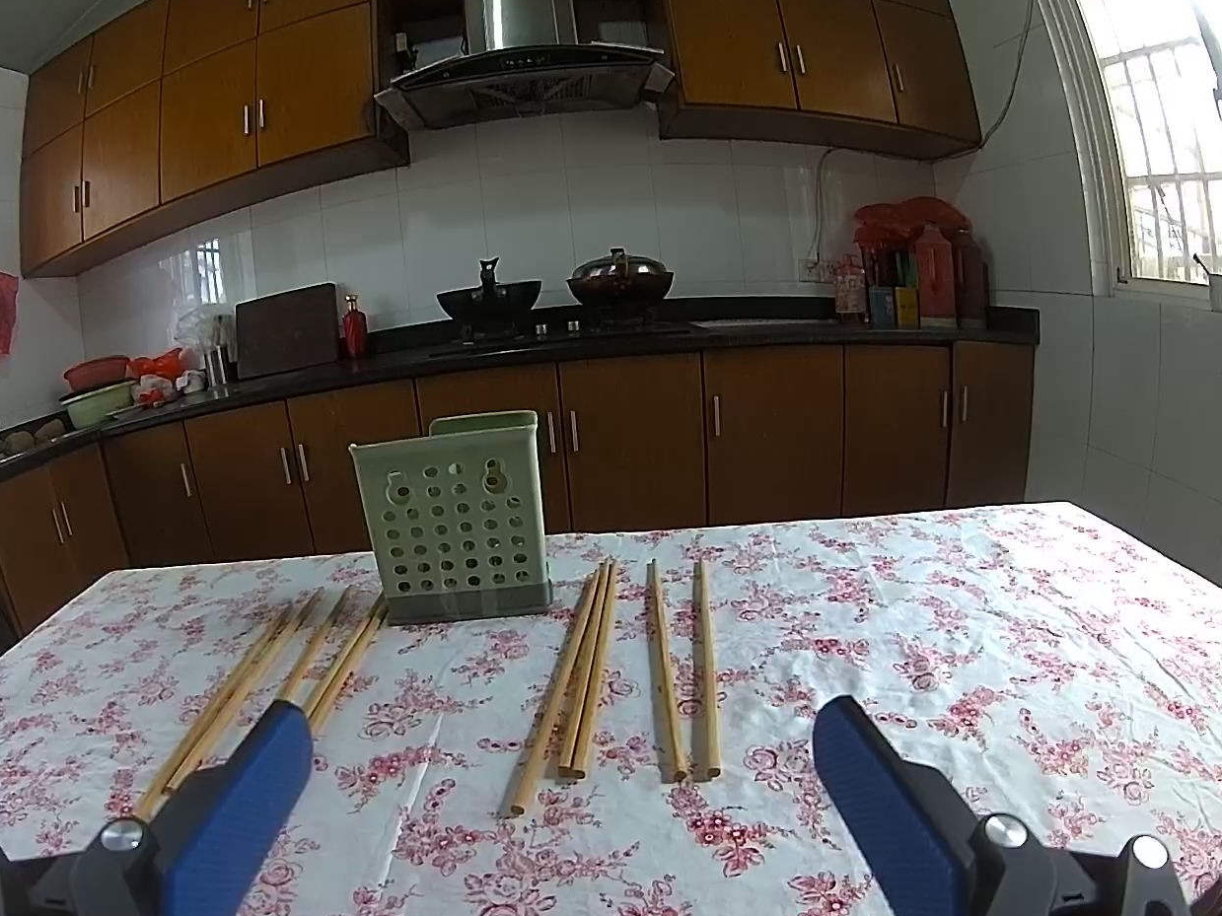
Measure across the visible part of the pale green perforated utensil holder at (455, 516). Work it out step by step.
Physical span ~ 12.8 cm
Opposite edges: (367, 526), (541, 510)
Span in the image = sqrt((541 - 367)**2 + (526 - 510)**2) = 175 px
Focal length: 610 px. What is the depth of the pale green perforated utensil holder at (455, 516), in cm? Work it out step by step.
Depth = focal length * physical span / span in the image = 610 * 12.8 / 175 = 44.6 cm
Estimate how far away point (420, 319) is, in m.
1.988
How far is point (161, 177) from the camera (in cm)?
143.0
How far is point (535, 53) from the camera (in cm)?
128.5
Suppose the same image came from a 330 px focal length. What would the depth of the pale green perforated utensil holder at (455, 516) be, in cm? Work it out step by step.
Depth = focal length * physical span / span in the image = 330 * 12.8 / 175 = 24.1 cm
